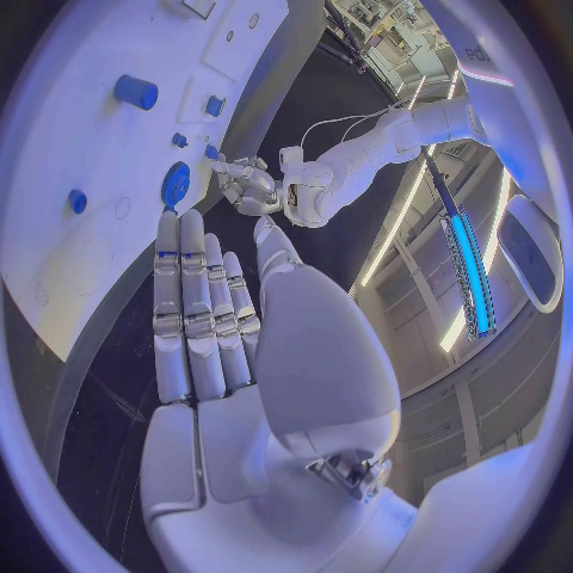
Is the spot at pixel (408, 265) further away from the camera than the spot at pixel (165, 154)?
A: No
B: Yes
B

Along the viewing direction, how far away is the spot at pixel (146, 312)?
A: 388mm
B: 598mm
B

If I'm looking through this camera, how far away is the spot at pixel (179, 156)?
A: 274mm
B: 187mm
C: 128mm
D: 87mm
B

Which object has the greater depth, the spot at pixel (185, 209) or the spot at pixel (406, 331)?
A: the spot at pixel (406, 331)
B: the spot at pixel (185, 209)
A

